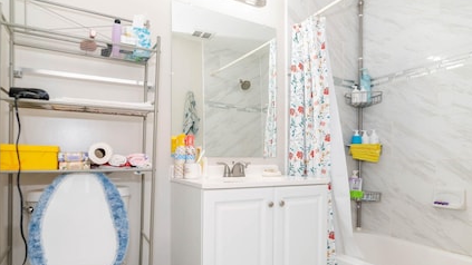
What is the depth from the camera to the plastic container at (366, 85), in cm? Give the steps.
Opposite edges: (365, 67), (365, 103)
True size across the view ~ 31.5 cm
Apparent size = 103 - 67 = 36 px
Focal length ~ 280 px
Depth = focal length * true size / apparent size = 280 * 31.5 / 36 = 245.0 cm
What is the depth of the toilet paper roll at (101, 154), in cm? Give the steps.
Opposite edges: (87, 153), (113, 153)
True size across the view ~ 12.4 cm
Apparent size = 113 - 87 = 26 px
Depth = focal length * true size / apparent size = 280 * 12.4 / 26 = 133.5 cm
